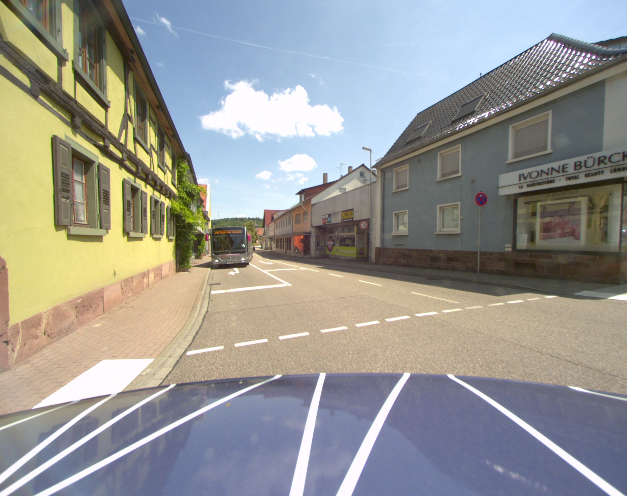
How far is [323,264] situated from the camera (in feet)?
69.9

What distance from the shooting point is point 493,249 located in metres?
10.0

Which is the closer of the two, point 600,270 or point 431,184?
point 600,270

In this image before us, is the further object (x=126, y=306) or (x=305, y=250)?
(x=305, y=250)

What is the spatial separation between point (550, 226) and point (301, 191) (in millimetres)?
26980

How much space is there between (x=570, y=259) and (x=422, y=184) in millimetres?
7254

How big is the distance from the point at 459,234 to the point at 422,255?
8.19 feet

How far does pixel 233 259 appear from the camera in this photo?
702 inches

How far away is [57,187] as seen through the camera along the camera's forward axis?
413cm

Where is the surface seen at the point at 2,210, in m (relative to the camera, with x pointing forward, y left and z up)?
(3.16, 3.72, 0.45)

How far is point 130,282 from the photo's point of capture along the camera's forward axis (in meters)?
7.33

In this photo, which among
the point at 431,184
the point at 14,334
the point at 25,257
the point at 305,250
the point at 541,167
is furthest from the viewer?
the point at 305,250

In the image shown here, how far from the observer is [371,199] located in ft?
57.3

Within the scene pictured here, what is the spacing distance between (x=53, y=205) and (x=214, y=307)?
408cm

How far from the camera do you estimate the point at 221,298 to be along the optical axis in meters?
8.41

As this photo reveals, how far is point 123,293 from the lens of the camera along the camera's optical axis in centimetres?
676

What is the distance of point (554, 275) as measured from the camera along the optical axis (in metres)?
8.15

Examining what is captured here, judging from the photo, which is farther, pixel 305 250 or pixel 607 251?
pixel 305 250

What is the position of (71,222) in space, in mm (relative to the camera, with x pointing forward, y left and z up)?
(4783, 4441, 458)

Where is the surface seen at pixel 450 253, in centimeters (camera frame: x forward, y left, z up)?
(1184, -668, -29)

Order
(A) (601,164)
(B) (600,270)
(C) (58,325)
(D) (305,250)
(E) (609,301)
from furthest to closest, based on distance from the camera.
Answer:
1. (D) (305,250)
2. (B) (600,270)
3. (A) (601,164)
4. (E) (609,301)
5. (C) (58,325)

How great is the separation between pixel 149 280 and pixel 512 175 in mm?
14142

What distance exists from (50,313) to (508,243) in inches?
513
